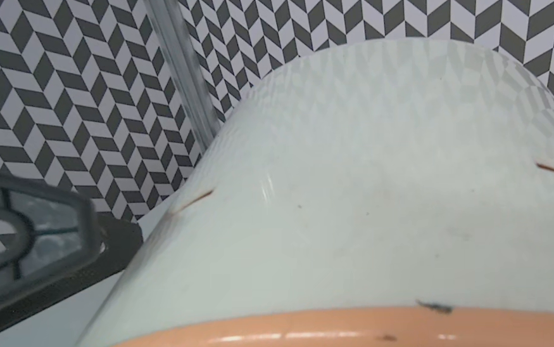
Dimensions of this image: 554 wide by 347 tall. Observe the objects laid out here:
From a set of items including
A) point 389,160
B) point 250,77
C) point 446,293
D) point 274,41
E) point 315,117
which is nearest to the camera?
point 446,293

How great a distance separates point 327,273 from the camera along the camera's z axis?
81 mm

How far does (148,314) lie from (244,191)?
39 mm

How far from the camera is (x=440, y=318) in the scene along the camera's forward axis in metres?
0.068

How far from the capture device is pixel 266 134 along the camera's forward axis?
0.141m

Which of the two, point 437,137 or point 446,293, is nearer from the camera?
point 446,293

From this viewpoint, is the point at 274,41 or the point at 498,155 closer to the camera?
the point at 498,155

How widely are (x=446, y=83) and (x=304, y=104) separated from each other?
0.050 meters

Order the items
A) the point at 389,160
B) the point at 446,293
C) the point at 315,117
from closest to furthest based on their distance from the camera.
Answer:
1. the point at 446,293
2. the point at 389,160
3. the point at 315,117

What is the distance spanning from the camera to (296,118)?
14.2 cm

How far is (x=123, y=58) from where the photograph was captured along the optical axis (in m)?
0.657

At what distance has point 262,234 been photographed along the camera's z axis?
9.8 cm

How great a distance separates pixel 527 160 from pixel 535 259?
4.3cm

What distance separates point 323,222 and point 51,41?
578mm

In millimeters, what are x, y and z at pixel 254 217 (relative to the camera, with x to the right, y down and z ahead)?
(-4, 11, 106)

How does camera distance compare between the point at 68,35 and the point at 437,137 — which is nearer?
the point at 437,137

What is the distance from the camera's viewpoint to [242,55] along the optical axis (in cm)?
61.4

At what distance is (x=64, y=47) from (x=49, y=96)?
0.196ft

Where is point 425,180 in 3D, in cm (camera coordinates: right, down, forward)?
(3.9, 0.2, 10.5)

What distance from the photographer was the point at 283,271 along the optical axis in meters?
0.085

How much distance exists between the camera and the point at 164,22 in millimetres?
667

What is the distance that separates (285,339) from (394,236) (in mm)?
31

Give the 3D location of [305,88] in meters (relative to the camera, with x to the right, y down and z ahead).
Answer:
(0.012, -0.027, 0.156)
